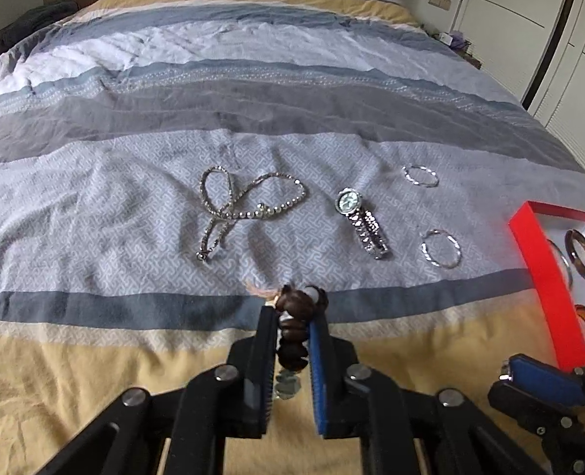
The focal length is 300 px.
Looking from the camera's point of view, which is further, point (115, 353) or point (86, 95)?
point (86, 95)

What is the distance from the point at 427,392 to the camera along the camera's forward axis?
165 mm

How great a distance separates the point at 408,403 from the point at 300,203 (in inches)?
7.78

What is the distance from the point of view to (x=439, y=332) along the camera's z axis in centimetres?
19.3

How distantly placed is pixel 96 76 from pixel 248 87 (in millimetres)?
283

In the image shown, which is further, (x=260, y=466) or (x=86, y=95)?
(x=86, y=95)

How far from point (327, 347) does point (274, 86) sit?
385 millimetres

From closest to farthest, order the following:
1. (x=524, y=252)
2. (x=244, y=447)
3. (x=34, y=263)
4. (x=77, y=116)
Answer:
(x=244, y=447)
(x=34, y=263)
(x=524, y=252)
(x=77, y=116)

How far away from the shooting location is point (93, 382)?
13.7 centimetres

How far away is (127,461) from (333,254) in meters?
0.193

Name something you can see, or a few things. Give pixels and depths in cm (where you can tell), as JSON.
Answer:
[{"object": "silver chain necklace", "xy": [243, 205]}, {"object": "brown wooden bead bracelet", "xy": [295, 328]}, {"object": "red-rimmed white jewelry box", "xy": [543, 278], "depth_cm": 21.7}, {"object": "watch", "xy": [361, 220], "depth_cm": 24.9}, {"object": "striped duvet", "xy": [150, 372], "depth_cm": 14.8}]

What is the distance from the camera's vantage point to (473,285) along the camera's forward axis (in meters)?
0.219

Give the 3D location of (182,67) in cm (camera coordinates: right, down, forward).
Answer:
(-17.7, -27.4, 40.9)

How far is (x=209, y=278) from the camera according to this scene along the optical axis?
0.625ft

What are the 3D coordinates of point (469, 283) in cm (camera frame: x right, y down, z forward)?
(14.9, 3.9, 22.1)

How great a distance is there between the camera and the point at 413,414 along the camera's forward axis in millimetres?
65

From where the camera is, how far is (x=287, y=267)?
20.8cm

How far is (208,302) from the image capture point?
0.181 m
